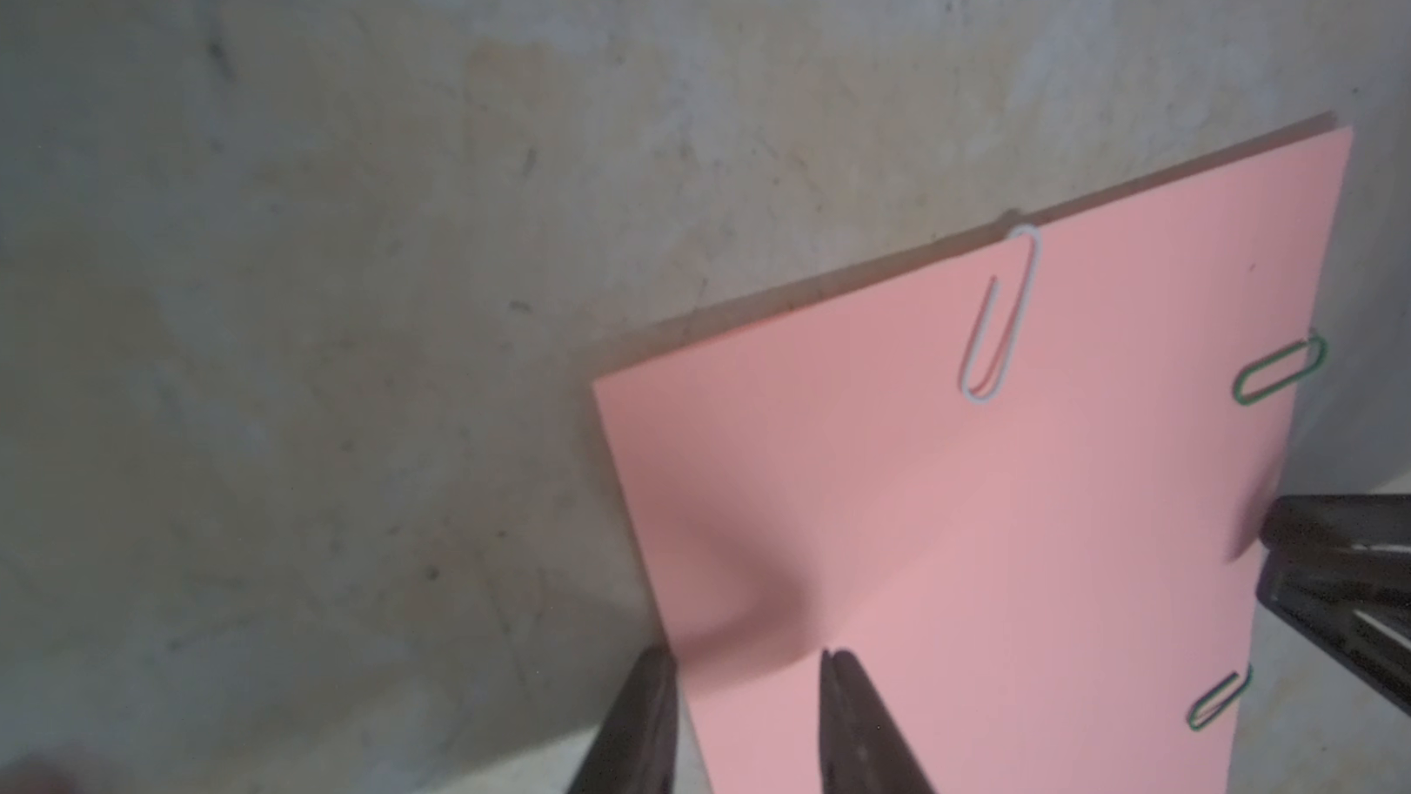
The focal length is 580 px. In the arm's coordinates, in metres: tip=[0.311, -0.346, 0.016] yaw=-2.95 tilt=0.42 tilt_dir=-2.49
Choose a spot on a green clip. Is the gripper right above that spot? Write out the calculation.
Green clip: pixel (1200, 715)
Going straight down, the gripper lands at: (731, 668)
Offset right in the picture: about 0.139 m
Offset up in the picture: about -0.065 m
Picture right, in the arm's axes = (cos(yaw), sin(yaw)) = (cos(-2.95), sin(-2.95)) = (-0.982, -0.190)
Picture up, in the arm's axes = (-sin(yaw), cos(yaw)) = (0.190, -0.982)
Move = offset right * picture right + offset up * picture up = 0.139 * (-0.982, -0.190) + (-0.065) * (0.190, -0.982) = (-0.149, 0.037) m
Goal = tip + move = (0.311, -0.346) + (-0.149, 0.037) = (0.162, -0.309) m
Distance to move = sqrt((-0.149)^2 + 0.037^2) = 0.154 m
Lined up (within 0.02 m)? 0.154 >= 0.02, so no
